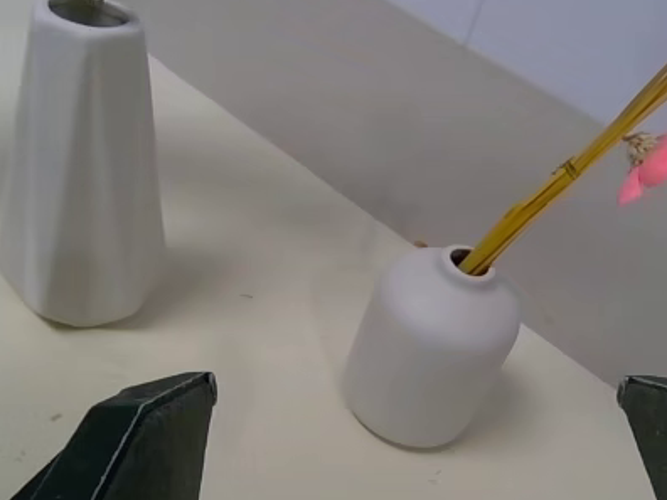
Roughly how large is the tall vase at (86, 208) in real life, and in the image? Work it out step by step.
Real size: about 14.6 cm
Edge pixels: (71, 325), (115, 5)
Apparent size = sqrt((115 - 71)^2 + (325 - 5)^2) = 323 px
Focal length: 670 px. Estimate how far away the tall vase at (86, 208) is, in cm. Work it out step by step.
Depth = focal length * real size / apparent size = 670 * 14.6 / 323 = 30.3 cm
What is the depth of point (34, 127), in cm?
26.6
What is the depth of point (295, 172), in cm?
50.0
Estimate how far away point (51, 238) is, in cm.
29.1
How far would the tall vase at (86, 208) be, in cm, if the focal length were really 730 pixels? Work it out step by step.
Depth = focal length * real size / apparent size = 730 * 14.6 / 323 = 33.0 cm
